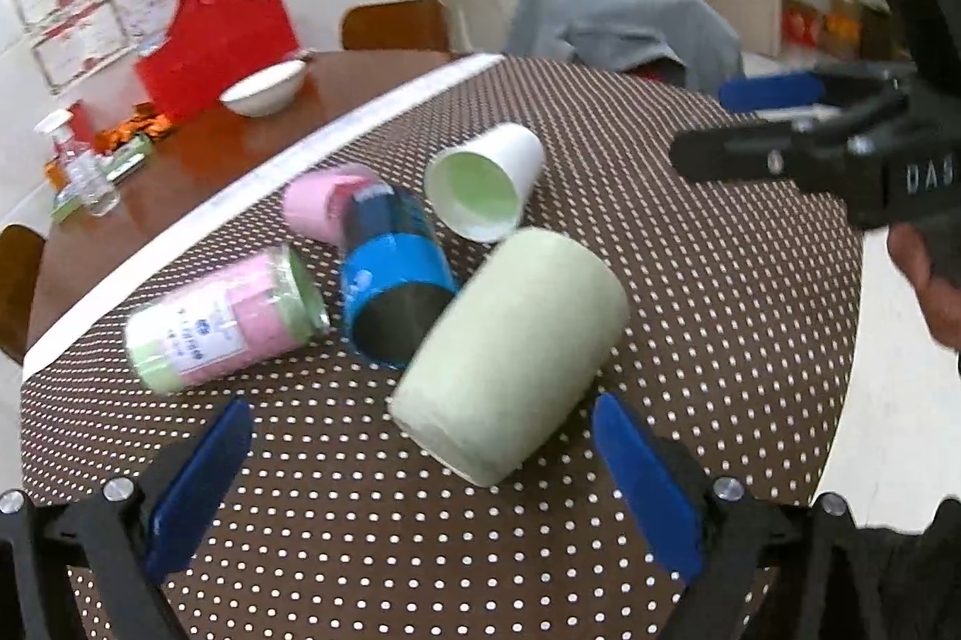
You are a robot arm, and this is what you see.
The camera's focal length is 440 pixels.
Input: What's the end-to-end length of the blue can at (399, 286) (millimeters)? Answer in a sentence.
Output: The estimated length of the blue can at (399, 286) is 116 millimeters.
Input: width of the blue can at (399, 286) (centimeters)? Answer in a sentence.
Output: For the blue can at (399, 286), the width is 6.3 centimeters.
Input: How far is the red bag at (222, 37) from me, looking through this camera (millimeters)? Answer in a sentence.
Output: The range from the camera to the red bag at (222, 37) is 893 millimeters.
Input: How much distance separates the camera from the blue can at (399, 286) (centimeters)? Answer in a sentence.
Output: In this image, the depth of the blue can at (399, 286) is roughly 22.2 centimeters.
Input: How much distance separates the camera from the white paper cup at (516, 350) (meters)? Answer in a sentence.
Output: From the lens, the white paper cup at (516, 350) is about 0.172 meters away.
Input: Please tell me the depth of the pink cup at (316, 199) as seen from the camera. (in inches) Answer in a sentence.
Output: Seen from the camera, the pink cup at (316, 199) lies at a depth of 12.9 inches.
